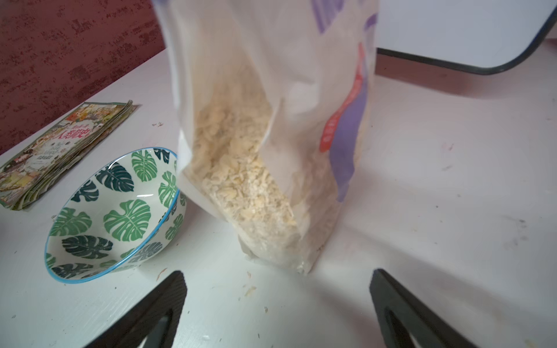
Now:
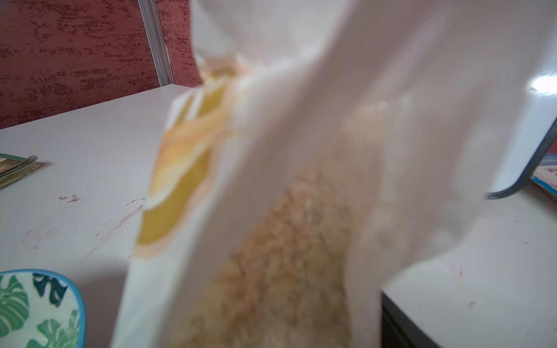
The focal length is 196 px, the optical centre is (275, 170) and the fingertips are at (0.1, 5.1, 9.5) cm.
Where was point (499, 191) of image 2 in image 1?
[507, 63]
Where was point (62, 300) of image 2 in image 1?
[169, 159]
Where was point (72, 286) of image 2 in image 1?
[171, 152]
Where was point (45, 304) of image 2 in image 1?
[162, 163]
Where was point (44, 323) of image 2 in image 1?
[164, 174]
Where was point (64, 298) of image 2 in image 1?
[170, 158]
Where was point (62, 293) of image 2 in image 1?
[168, 156]
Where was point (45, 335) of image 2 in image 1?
[166, 180]
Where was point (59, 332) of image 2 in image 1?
[172, 177]
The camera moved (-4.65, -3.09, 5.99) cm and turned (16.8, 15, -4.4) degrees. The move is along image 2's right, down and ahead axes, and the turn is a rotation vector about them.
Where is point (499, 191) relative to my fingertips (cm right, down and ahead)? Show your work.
Same point in image 1: (507, 63)
Lens distortion: small
With the camera's turn undone = (507, 63) rotated by (-16.8, -15, 4.4) degrees = (403, 154)
Shift in x = 403 - 499 = -96 px
Pixels from centre = 403 - 275 = 128 px
Depth = (focal length × move right - pixels from centre × move ahead) / shift = (196 × (-4.65) - 128 × 5.99) / (-96) = (-911.4 - 766.72) / (-96) = -1678.12 / (-96) = 17.5 cm
Right of the camera = (x - centre x) × depth / focal length = (499 - 275) × 17.5 / 196 = 20.0 cm
Down from the camera = (y - centre y) × depth / focal length = (191 - 170) × 17.5 / 196 = 1.9 cm
Offset = (right, down, depth) - fingertips = (20.0, 1.9, 17.5) - (0.1, 5.1, 9.5) = (19.9, -3.2, 8.0) cm
Would closing now pinch that exact spot? no
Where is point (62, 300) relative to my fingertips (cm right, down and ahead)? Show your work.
Same point in image 1: (169, 159)
Lens distortion: small, but non-square pixels can throw off triangulation
Depth ≈ 10.4 cm
Right of the camera ≈ -11.3 cm
Down from the camera ≈ 6.5 cm
Offset = (right, down, depth) - fingertips = (-11.3, 6.5, 10.4) - (0.1, 5.1, 9.5) = (-11.4, 1.4, 0.9) cm
Would closing now pinch that exact spot? no
